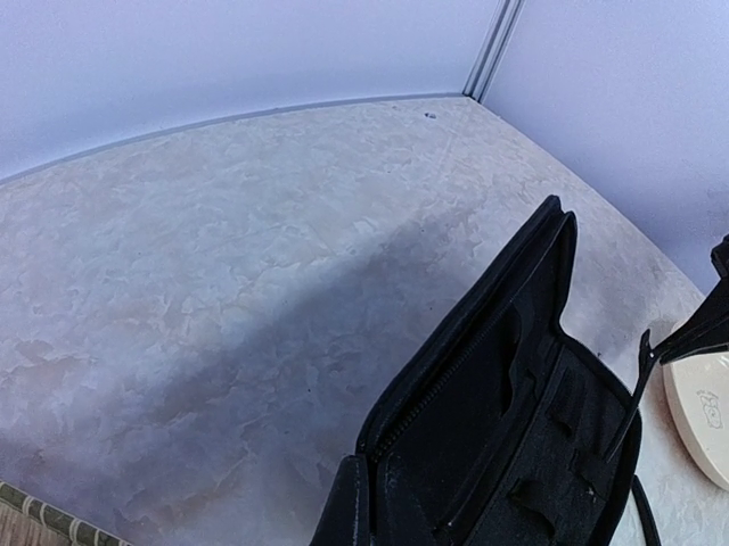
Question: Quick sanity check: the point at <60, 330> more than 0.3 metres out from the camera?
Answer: No

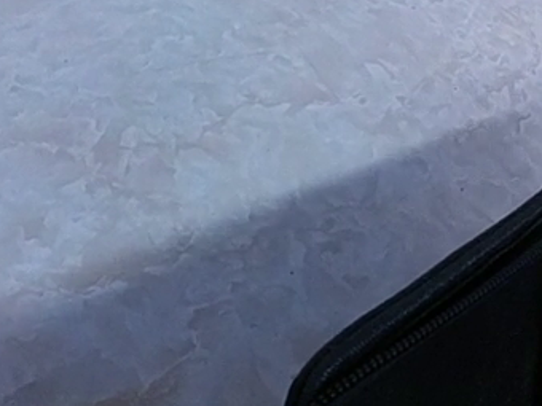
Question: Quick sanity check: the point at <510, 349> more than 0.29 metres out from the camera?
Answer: No

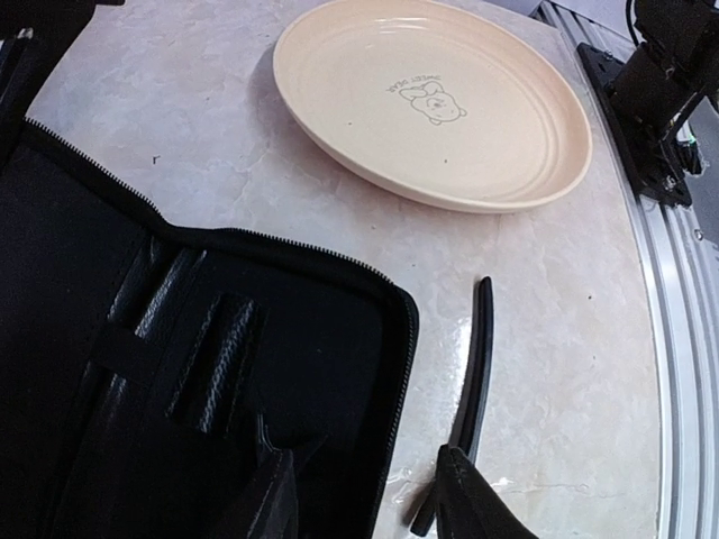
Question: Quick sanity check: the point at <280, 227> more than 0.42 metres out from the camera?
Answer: No

